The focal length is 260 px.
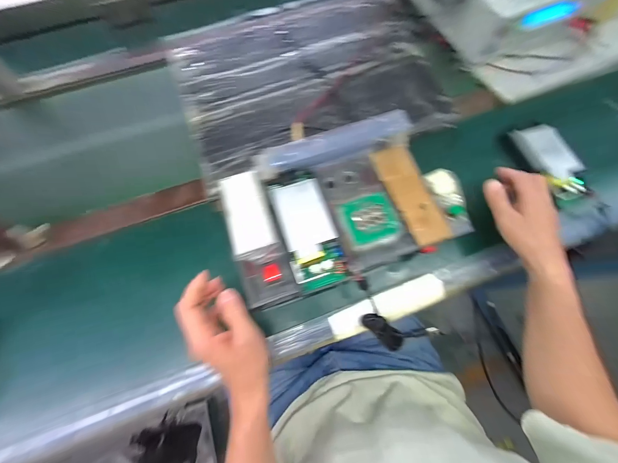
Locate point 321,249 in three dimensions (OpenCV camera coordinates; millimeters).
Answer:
(16, 23, 332)

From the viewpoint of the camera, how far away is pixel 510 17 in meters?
0.456

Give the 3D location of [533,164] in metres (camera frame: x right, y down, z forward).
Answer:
(0.388, -0.115, 0.453)

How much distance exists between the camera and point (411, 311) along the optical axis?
0.416m

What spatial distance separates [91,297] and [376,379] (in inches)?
22.42

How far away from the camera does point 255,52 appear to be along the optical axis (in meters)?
0.539

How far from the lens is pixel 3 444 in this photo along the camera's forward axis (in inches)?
14.91

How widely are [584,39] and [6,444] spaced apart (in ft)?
4.097

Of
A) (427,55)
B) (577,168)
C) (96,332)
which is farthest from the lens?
(427,55)

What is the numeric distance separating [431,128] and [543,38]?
36.0 cm

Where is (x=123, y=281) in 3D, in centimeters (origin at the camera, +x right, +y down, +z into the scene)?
(-39.5, 10.6, 55.8)

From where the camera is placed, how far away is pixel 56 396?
44.6 cm

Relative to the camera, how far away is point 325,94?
504mm

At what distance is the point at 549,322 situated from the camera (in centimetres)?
36.2

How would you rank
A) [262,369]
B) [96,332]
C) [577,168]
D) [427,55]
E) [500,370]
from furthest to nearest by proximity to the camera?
[500,370] > [427,55] > [96,332] > [577,168] > [262,369]

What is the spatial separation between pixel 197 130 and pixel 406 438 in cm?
58.8

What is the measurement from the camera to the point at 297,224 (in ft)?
1.121

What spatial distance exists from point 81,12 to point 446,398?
3.398 feet

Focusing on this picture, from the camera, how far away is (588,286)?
1.810 feet

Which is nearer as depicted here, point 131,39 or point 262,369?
point 262,369

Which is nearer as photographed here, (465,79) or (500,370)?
(465,79)

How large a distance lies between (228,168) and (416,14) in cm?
56.8

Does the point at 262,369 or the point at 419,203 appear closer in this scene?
the point at 262,369
